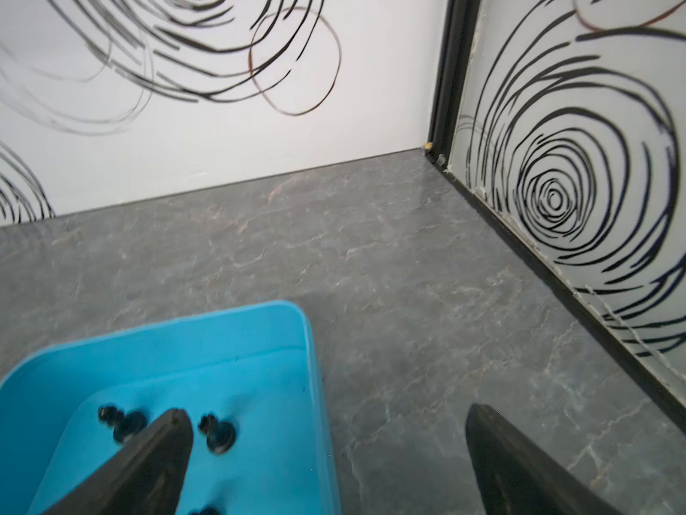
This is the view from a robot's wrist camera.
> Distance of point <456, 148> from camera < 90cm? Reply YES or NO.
YES
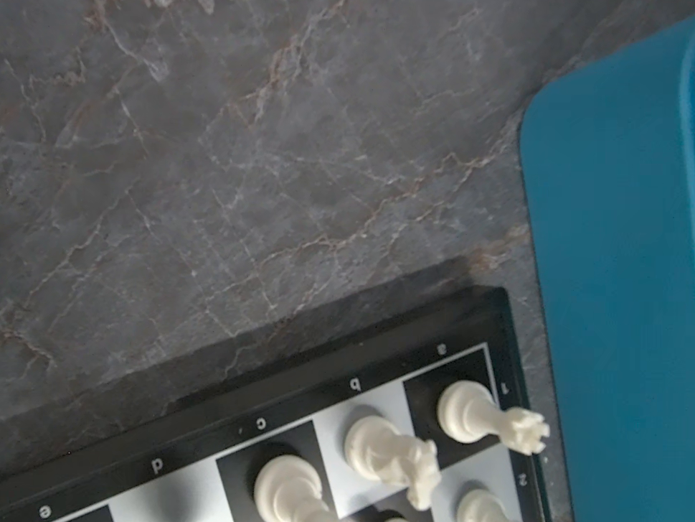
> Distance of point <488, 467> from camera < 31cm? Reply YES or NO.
YES
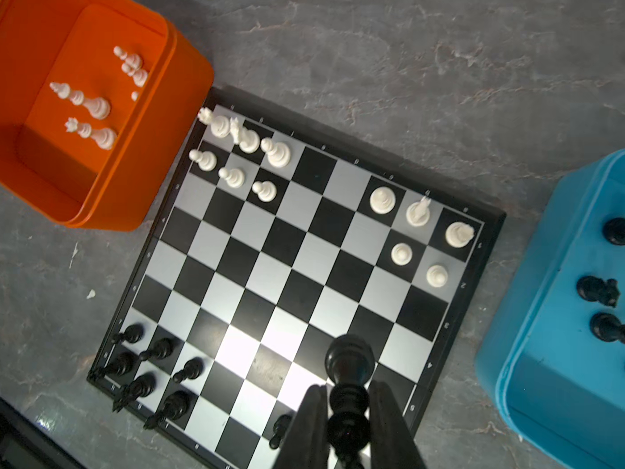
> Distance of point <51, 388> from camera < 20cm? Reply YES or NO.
NO
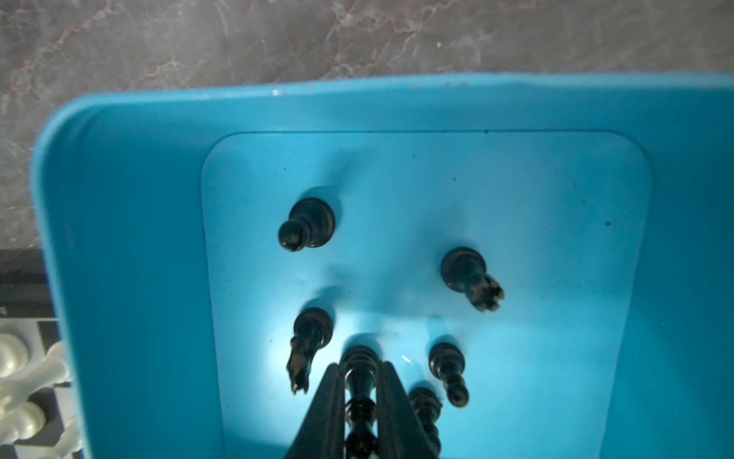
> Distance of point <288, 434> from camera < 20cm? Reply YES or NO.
YES
